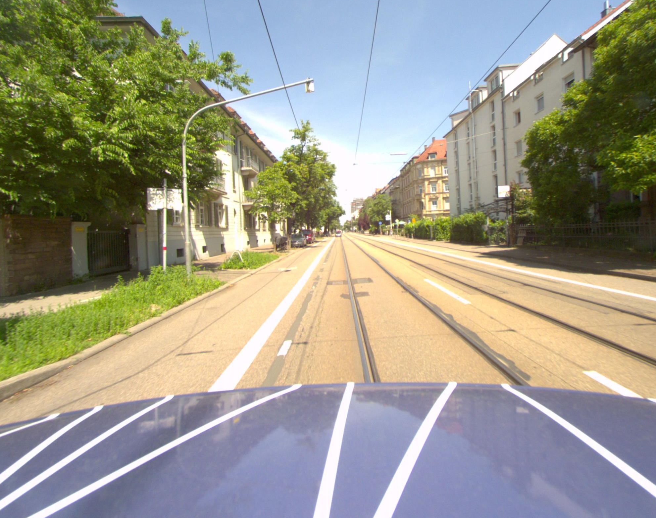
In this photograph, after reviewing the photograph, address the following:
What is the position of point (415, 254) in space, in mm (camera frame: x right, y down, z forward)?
(5220, -286, 17332)

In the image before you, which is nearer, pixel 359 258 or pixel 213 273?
pixel 213 273

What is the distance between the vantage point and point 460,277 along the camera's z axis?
30.6ft

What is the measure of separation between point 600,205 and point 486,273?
15690 millimetres

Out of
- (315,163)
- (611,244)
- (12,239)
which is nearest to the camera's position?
(12,239)

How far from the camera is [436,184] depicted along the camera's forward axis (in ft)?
200

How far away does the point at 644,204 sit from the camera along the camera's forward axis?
13585 mm

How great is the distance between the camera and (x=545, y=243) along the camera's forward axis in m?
15.8

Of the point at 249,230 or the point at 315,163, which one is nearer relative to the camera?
the point at 315,163

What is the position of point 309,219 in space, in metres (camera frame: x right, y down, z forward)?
(-2.56, -6.18, 46.16)

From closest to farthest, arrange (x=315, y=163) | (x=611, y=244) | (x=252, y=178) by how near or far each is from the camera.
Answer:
(x=611, y=244) → (x=315, y=163) → (x=252, y=178)

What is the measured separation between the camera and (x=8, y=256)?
343 inches

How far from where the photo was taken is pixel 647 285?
7.22 meters

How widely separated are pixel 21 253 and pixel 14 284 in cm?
84

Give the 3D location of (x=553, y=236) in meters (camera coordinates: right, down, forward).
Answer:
(12.10, -1.18, 15.14)

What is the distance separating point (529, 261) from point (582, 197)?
489cm

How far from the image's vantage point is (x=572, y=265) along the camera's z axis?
1065 centimetres

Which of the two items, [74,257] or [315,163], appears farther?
[315,163]

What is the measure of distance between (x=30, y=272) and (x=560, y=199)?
21.4 meters

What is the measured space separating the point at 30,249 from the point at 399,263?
486 inches

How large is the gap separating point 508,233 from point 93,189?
70.4 ft

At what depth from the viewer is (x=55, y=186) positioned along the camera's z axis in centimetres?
804

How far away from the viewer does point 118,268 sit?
13.4 meters
